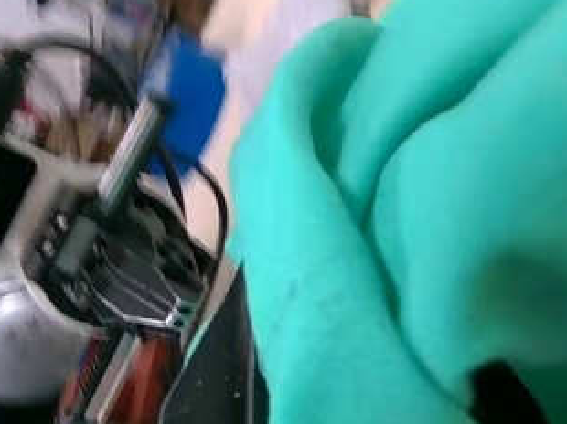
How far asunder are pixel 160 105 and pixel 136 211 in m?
0.039

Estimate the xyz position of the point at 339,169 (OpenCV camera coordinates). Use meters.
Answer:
(0.006, -0.005, 0.075)

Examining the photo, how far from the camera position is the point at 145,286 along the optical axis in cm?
25.1

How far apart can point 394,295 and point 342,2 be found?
366 mm

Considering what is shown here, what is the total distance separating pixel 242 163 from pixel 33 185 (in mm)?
194

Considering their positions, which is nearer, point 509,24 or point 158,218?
point 509,24

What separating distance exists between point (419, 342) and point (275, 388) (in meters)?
0.013

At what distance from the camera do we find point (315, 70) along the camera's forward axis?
8.1cm

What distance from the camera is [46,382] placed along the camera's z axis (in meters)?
0.361

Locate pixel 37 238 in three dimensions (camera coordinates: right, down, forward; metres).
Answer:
(-0.088, 0.009, 0.258)

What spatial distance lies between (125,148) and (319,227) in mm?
208

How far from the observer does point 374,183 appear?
72 mm

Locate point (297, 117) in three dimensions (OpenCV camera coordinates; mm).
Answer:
(1, -10, 76)

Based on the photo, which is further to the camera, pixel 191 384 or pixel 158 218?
pixel 158 218

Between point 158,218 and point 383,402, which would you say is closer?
point 383,402

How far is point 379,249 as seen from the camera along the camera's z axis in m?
0.068

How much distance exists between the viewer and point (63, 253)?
0.250m

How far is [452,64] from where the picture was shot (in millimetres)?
71

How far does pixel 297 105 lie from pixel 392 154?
0.041 ft

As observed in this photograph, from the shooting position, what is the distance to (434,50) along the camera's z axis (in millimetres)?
73

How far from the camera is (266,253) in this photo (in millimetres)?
67
